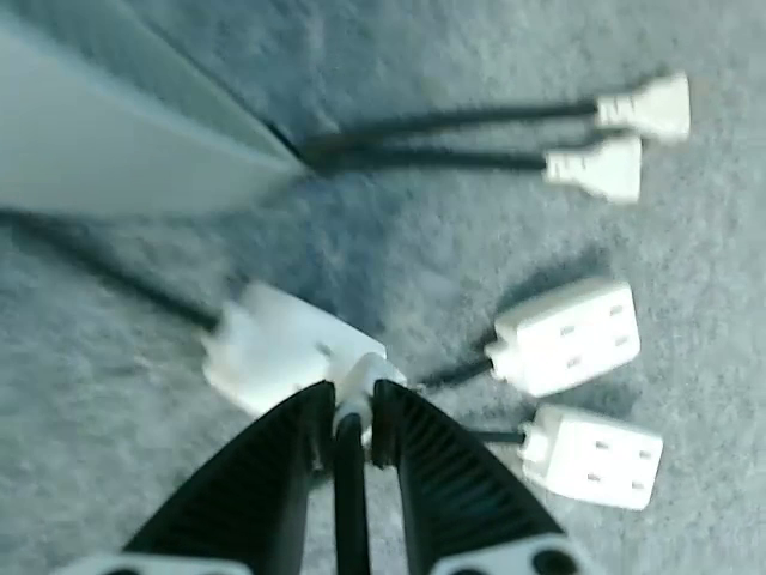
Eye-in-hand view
Jaw opening for one of the white outlet sockets? Roughly is fine.
Approximately 4 cm.

What distance is the white outlet sockets from the camera at? Roughly is fine.
It's 19 cm away.

How long is one of the white outlet sockets please? Roughly is fine.
close to 6 cm

